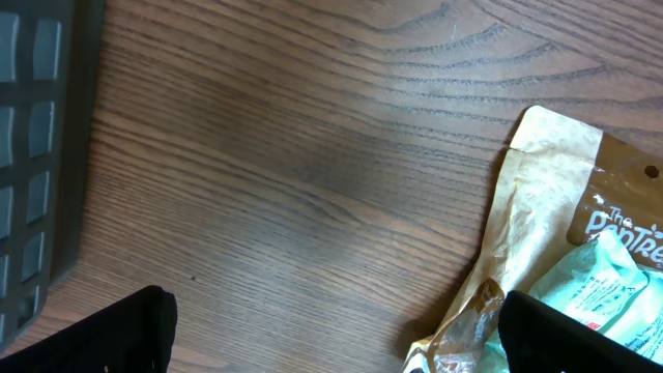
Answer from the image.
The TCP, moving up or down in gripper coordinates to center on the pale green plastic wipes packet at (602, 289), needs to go 3.9 cm down.
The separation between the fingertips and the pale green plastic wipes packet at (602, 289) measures 14.1 cm.
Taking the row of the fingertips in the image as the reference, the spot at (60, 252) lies above it.
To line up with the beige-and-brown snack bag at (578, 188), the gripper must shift right.
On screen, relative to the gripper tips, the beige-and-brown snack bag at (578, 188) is higher.
